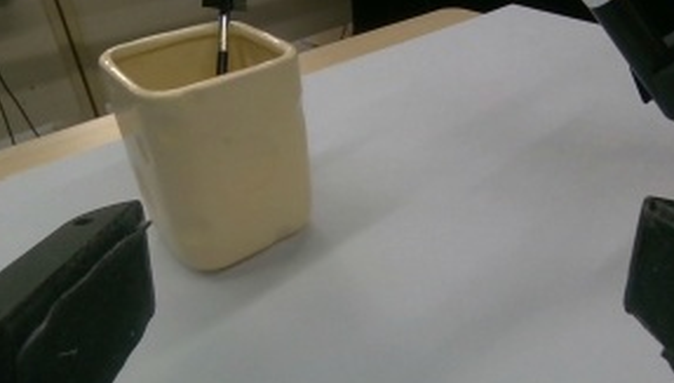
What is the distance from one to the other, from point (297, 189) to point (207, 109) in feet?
0.248

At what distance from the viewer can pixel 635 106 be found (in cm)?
41.5

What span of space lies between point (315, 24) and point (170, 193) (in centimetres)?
174.1

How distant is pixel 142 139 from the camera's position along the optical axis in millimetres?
236

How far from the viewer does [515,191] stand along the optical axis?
328 millimetres

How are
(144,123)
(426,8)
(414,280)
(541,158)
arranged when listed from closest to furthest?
(144,123) → (414,280) → (541,158) → (426,8)

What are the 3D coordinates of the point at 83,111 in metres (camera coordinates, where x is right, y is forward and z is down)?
(-0.721, 1.442, -0.227)

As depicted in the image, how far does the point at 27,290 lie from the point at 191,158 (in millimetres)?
173

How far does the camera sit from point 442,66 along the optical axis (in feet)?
1.640

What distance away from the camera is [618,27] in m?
0.221

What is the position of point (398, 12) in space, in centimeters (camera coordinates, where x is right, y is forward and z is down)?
(18.2, 151.0, -53.2)

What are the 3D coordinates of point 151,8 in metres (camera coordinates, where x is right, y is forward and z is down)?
(-0.533, 1.454, -0.526)

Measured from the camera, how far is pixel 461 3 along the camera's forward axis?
4.675 feet

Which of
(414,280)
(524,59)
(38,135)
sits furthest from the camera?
(38,135)

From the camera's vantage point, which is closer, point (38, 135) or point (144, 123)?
point (144, 123)

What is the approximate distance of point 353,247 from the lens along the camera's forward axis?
0.960ft

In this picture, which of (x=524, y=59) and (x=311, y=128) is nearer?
(x=311, y=128)

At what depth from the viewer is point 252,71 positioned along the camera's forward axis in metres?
0.230

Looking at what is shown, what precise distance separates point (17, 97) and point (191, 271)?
4.258ft

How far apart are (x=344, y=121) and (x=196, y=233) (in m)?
0.195

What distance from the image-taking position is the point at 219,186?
24.6cm

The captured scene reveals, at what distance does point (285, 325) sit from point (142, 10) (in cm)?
142.7

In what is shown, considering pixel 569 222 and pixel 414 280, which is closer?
pixel 414 280
